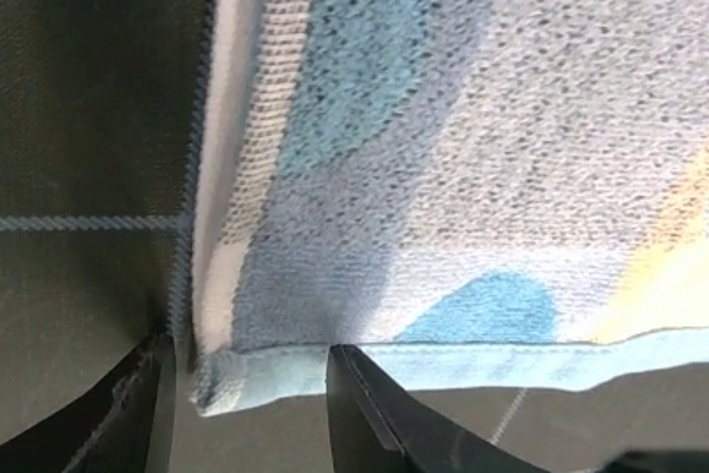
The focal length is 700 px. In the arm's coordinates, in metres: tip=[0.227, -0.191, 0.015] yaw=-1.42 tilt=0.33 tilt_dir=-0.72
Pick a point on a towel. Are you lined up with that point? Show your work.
Towel: pixel (515, 145)
Going straight down, the gripper lands at: (248, 357)
Gap right in the picture ≈ 0.053 m
Gap up in the picture ≈ 0.044 m
Picture right, in the arm's axes = (cos(yaw), sin(yaw)) = (cos(-1.42), sin(-1.42)) = (0.150, -0.989)
Picture up, in the arm's axes = (-sin(yaw), cos(yaw)) = (0.989, 0.150)
Move = gap right × picture right + gap up × picture up = 0.053 × (0.150, -0.989) + 0.044 × (0.989, 0.150) = (0.051, -0.046) m
Goal = tip + move = (0.227, -0.191) + (0.051, -0.046) = (0.278, -0.237) m
Length of the move = √(0.051² + (-0.046)²) = 0.069 m
Lined up (within 0.02 m)? 0.069 ≥ 0.02, so no
